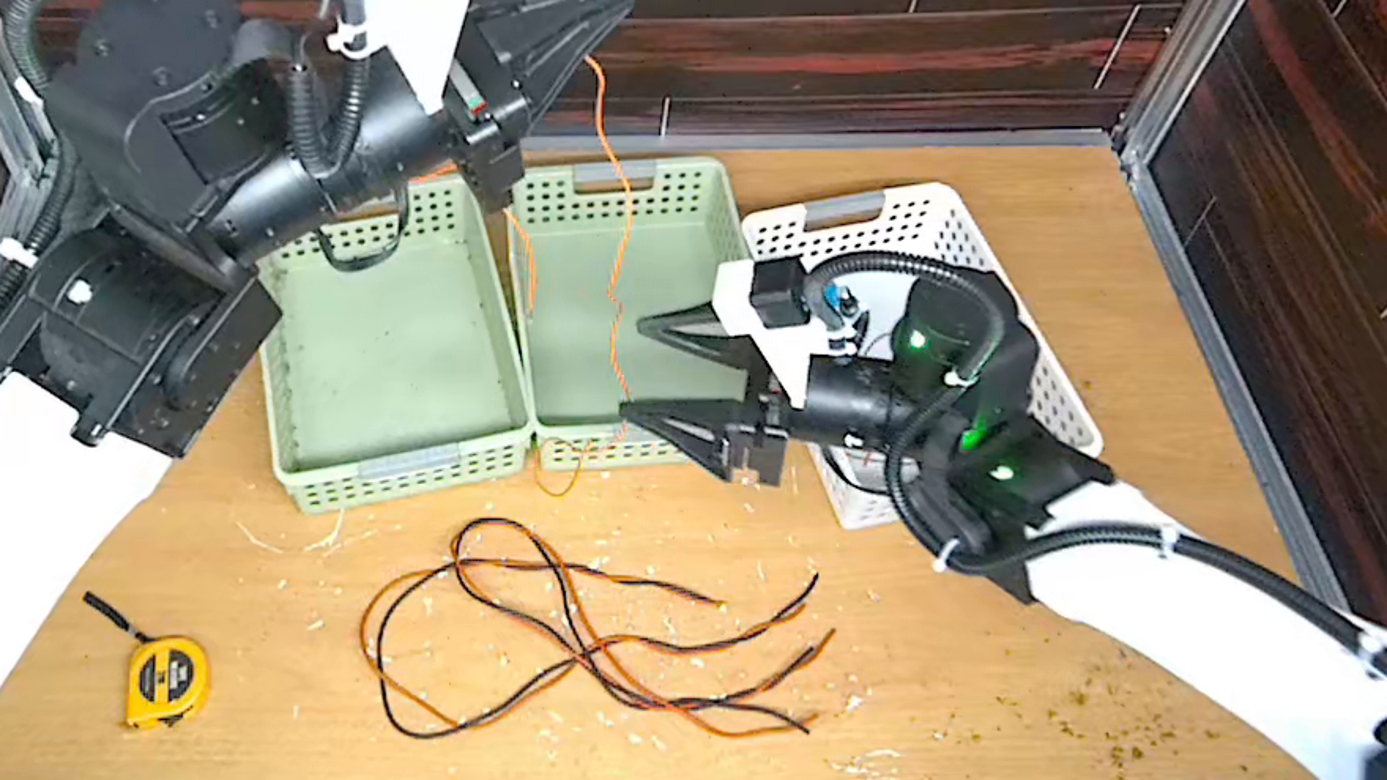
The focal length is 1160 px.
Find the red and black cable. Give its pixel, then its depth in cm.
(665, 705), 85.7 cm
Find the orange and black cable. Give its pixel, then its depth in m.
(445, 648), 0.894 m
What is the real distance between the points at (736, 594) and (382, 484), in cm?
29.8
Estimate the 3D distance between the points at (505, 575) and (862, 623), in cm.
28.3
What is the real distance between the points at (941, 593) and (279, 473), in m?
0.53
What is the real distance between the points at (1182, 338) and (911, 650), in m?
0.44
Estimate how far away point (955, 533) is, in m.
0.62
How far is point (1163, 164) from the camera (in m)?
1.26
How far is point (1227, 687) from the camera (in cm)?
51.0
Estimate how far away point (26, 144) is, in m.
1.24
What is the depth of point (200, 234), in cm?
41.9
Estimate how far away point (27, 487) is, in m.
0.41
